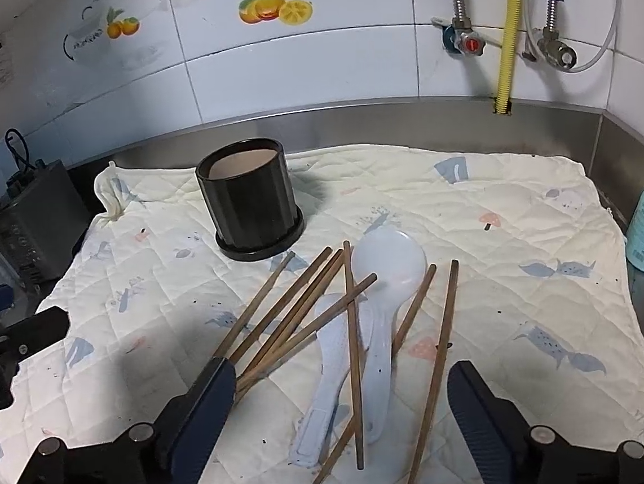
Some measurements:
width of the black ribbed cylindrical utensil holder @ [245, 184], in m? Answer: 0.096
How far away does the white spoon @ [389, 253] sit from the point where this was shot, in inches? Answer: 14.6
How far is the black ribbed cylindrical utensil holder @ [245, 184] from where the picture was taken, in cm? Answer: 33.4
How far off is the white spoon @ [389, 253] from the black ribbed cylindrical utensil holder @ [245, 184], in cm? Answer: 16.8
